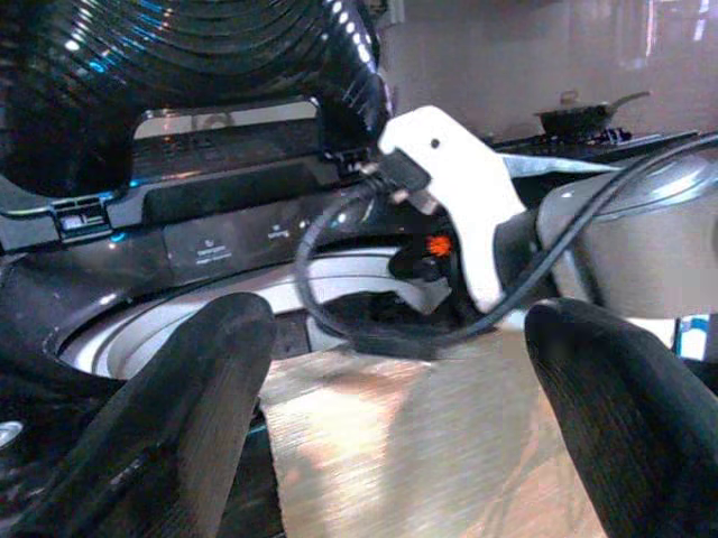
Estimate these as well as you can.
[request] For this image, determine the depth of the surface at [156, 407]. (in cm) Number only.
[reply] 6.2
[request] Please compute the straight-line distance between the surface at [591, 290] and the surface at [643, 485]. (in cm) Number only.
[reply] 12.4
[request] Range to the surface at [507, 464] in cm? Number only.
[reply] 24.9
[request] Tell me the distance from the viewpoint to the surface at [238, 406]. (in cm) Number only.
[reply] 8.1
